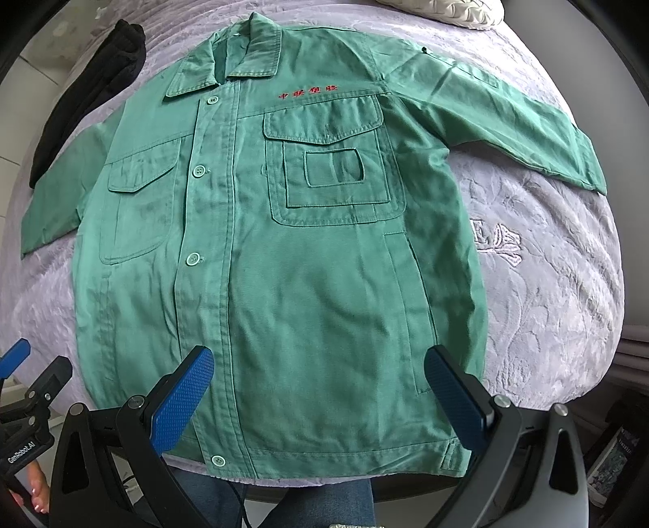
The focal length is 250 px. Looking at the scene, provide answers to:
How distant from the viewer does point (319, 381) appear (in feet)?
0.622

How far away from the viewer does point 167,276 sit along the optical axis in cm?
23.3

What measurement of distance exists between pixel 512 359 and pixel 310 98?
1.251 ft

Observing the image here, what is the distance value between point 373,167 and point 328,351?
0.573ft

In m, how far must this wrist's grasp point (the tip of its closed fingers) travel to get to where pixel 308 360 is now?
0.072

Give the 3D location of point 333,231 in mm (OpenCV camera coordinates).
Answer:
(14, -38, 213)

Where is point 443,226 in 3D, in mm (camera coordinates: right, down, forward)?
(117, -46, 208)

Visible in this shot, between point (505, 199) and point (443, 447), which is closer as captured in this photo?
point (443, 447)

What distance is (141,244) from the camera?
0.799 feet

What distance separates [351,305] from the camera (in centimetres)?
19.6

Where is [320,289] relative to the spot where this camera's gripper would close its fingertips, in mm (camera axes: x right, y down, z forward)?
(2, -25, 73)

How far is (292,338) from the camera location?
0.198 meters

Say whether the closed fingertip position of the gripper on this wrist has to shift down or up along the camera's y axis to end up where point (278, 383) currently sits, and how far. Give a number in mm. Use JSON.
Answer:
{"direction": "down", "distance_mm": 54}

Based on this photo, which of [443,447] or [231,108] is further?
[231,108]

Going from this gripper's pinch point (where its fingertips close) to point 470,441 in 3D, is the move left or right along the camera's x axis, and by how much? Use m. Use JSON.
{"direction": "right", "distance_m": 0.051}

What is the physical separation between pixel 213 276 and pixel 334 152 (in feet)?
0.555

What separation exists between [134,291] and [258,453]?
222 millimetres

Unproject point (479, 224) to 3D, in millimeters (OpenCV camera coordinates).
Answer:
(176, -55, 225)

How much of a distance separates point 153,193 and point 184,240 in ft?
0.302

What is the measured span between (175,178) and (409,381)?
0.328 m

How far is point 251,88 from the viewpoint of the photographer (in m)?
0.248

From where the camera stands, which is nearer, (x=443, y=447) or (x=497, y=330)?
(x=443, y=447)

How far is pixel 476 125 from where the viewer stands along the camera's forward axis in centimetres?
21.7

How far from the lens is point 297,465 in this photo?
0.190m

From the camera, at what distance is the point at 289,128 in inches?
9.27
